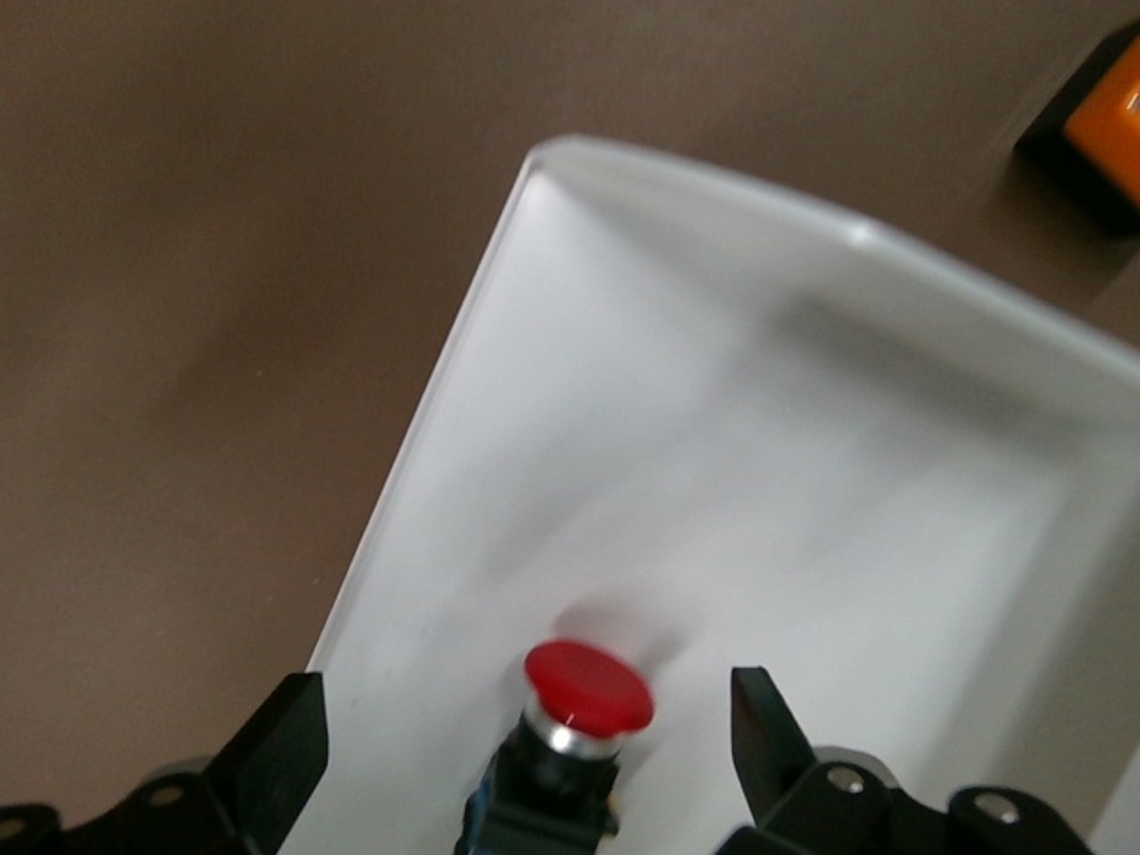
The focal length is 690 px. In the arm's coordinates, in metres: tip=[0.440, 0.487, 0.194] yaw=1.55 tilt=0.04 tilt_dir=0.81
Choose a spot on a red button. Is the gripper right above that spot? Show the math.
Red button: pixel (592, 693)
Going straight down, the gripper lands at: (532, 601)
Offset right in the picture ≈ 0.016 m
Offset up in the picture ≈ -0.016 m
Picture right, in the arm's axes = (cos(yaw), sin(yaw)) = (cos(1.55), sin(1.55)) = (0.021, 1.000)
Picture up, in the arm's axes = (-sin(yaw), cos(yaw)) = (-1.000, 0.021)
Move = offset right × picture right + offset up × picture up = 0.016 × (0.021, 1.000) + (-0.016) × (-1.000, 0.021) = (0.016, 0.016) m
New position = tip + move = (0.440, 0.487) + (0.016, 0.016) = (0.456, 0.503) m
Distance to move = √(0.016² + 0.016²) = 0.023 m
Lined up (within 0.02 m)? 0.023 ≥ 0.02, so no
